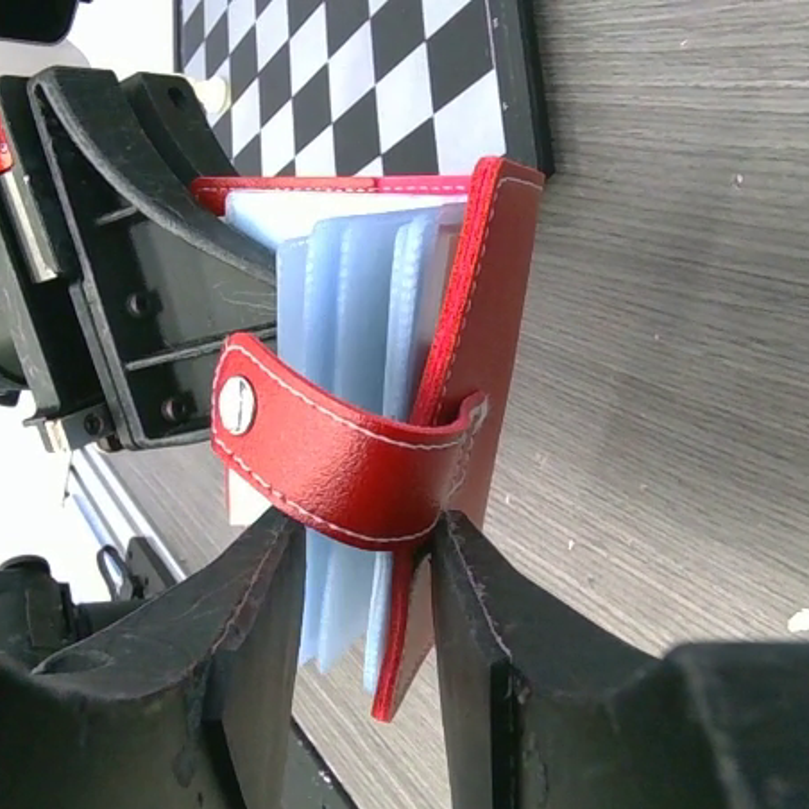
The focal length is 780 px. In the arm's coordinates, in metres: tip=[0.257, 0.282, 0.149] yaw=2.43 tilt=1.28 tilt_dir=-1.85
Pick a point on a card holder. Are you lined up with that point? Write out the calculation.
Card holder: at (364, 473)
Spot straight below the gripper: (737, 538)
Gap right in the image ≈ 0.027 m (measured parallel to the ground, though from here the point appears left of the landing spot)
Gap up in the image ≈ 0.005 m
Image right, in the arm's axes = (cos(yaw), sin(yaw)) = (cos(2.43), sin(2.43)) = (-0.757, 0.653)
Image up, in the arm's axes = (-sin(yaw), cos(yaw)) = (-0.653, -0.757)
Move = gap right × image right + gap up × image up = 0.027 × (-0.757, 0.653) + 0.005 × (-0.653, -0.757) = (-0.024, 0.014) m
New position = tip + move = (0.257, 0.282) + (-0.024, 0.014) = (0.233, 0.296) m
Length of the move = √((-0.024)² + 0.014²) = 0.028 m
Lined up (within 0.02 m)? 0.028 ≥ 0.02, so no
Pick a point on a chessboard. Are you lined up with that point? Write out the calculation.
Chessboard: at (385, 88)
Spot straight below the gripper: (737, 538)
Gap right in the image ≈ -0.130 m
Gap up in the image ≈ 0.203 m
Image right, in the arm's axes = (cos(yaw), sin(yaw)) = (cos(2.43), sin(2.43)) = (-0.757, 0.653)
Image up, in the arm's axes = (-sin(yaw), cos(yaw)) = (-0.653, -0.757)
Move = gap right × image right + gap up × image up = -0.130 × (-0.757, 0.653) + 0.203 × (-0.653, -0.757) = (-0.034, -0.239) m
New position = tip + move = (0.257, 0.282) + (-0.034, -0.239) = (0.223, 0.043) m
Length of the move = √((-0.034)² + (-0.239)²) = 0.241 m
Lined up (within 0.02 m)? 0.241 ≥ 0.02, so no
